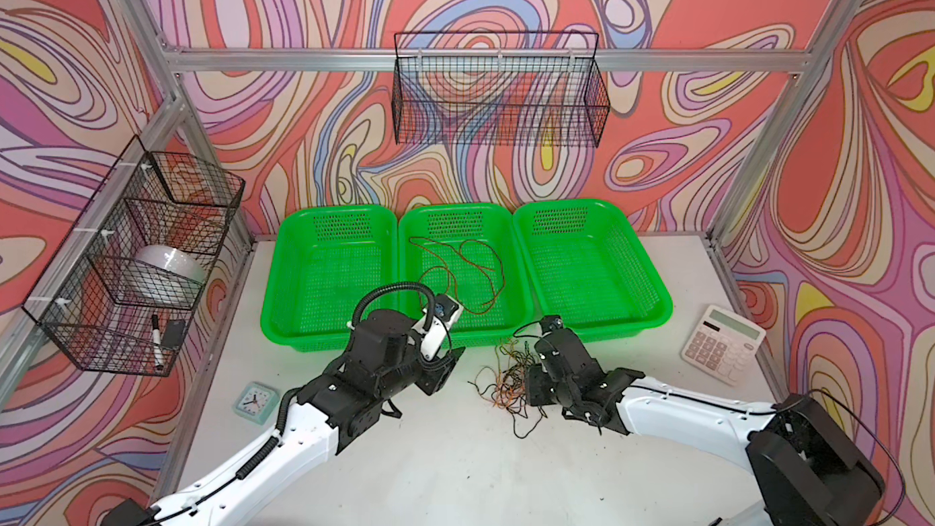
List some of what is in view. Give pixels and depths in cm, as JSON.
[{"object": "white pink calculator", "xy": [715, 346], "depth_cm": 101.8}]
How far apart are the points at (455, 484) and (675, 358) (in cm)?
52.0
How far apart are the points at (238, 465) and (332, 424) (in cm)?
10.1
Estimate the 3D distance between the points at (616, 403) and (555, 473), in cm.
29.6
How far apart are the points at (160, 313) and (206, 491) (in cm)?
43.0
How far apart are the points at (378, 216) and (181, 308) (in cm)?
51.7
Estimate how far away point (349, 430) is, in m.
0.570
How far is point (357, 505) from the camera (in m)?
0.826
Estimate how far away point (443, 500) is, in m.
0.845
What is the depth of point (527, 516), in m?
0.820
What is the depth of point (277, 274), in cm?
104.0
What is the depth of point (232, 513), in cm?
44.3
